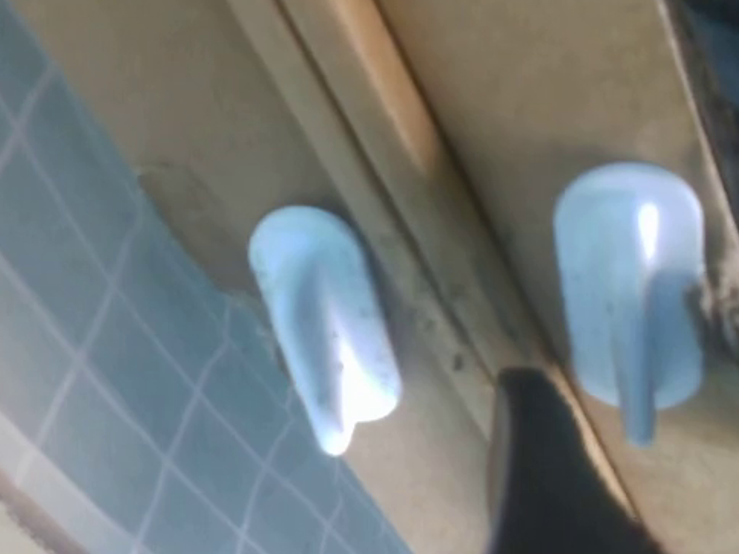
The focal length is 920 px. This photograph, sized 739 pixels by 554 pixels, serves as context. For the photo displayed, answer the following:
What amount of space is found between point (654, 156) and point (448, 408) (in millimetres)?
51

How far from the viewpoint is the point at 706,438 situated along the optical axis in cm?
13.4

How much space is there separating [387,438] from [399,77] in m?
0.065

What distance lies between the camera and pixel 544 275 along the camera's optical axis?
122 millimetres

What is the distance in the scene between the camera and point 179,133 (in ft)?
0.377

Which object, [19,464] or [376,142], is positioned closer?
[376,142]

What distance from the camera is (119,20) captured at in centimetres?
10.6

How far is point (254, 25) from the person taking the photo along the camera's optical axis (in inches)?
3.97

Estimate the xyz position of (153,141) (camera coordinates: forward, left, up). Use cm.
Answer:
(11.7, 2.8, 1.7)

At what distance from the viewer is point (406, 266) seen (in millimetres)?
119

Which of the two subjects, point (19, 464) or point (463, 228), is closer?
point (463, 228)

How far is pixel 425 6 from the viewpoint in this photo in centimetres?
10.1

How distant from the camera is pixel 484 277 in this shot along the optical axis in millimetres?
119

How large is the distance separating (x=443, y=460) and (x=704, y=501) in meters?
0.039

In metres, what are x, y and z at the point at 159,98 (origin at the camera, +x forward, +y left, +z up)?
(0.112, 0.026, 0.022)

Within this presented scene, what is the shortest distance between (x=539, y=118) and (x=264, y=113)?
0.106ft

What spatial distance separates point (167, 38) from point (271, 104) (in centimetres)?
1.4

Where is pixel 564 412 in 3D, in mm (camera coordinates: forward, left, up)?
(101, -21, -15)

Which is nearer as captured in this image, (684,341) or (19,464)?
(684,341)

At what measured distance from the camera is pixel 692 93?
0.336 ft

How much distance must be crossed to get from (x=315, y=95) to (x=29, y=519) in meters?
0.126
